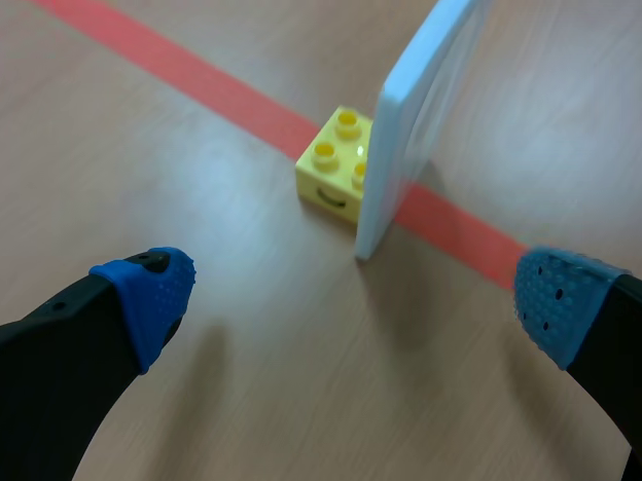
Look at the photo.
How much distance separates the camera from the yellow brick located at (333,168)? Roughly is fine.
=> 5 in
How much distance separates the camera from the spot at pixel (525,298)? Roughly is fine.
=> 4 in
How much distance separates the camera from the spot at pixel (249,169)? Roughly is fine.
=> 6 in
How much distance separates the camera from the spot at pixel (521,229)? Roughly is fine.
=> 6 in
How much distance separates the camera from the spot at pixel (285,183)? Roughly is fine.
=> 6 in
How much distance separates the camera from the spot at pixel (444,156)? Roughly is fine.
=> 6 in
